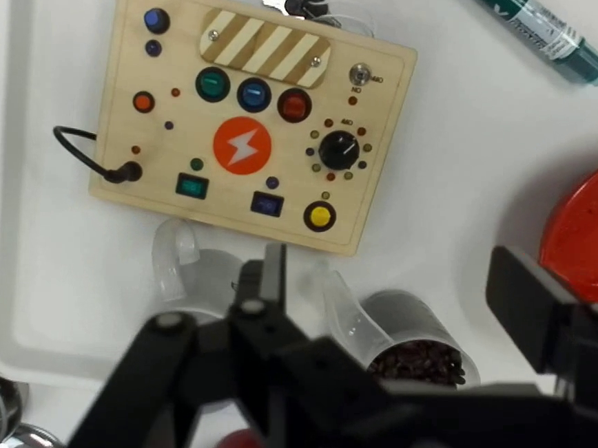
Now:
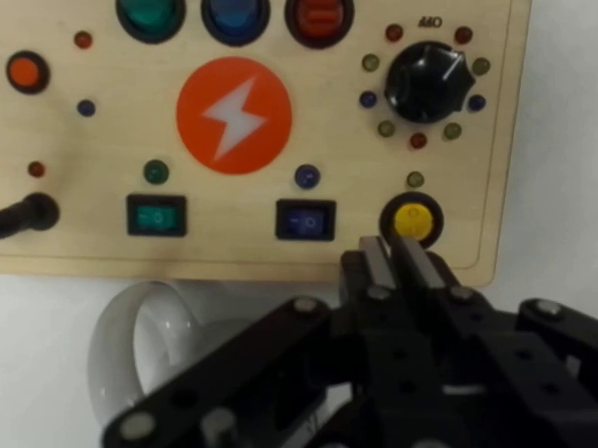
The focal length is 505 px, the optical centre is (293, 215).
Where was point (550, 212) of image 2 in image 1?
[398, 226]
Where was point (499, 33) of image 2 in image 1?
[378, 134]
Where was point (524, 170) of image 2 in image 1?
[388, 201]
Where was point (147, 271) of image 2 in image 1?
[179, 213]
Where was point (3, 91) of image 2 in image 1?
[128, 108]
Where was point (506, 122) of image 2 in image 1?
[375, 177]
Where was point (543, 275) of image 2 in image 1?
[389, 259]
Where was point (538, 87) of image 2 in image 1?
[403, 159]
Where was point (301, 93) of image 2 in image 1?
[277, 142]
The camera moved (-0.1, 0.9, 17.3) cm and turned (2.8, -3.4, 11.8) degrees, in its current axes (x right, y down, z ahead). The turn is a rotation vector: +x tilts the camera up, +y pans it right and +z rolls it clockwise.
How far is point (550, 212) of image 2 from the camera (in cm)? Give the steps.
In image 1: (398, 226)
Lens distortion: small
Corrected for the turn = (398, 226) rotated by (-2.8, 3.4, -11.8) degrees = (432, 226)
Parallax in x = 432 − 550 = -118 px
Pixels from centre = 432 − 293 = 139 px
Depth = (focal length × move right − pixels from centre × move ahead) / parallax = (505 × (-0.1) − 139 × 17.3) / (-118) = (-50.5 − 2404.7) / (-118) = -2455.2 / (-118) = 20.8 cm
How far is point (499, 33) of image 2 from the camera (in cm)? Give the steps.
In image 1: (378, 134)
Lens distortion: small
Corrected for the turn = (378, 134) rotated by (-2.8, 3.4, -11.8) degrees = (392, 139)
Parallax in x = 392 − 499 = -107 px
Pixels from centre = 392 − 293 = 99 px
Depth = (focal length × move right − pixels from centre × move ahead) / parallax = (505 × (-0.1) − 99 × 17.3) / (-107) = (-50.5 − 1712.7) / (-107) = -1763.2 / (-107) = 16.5 cm
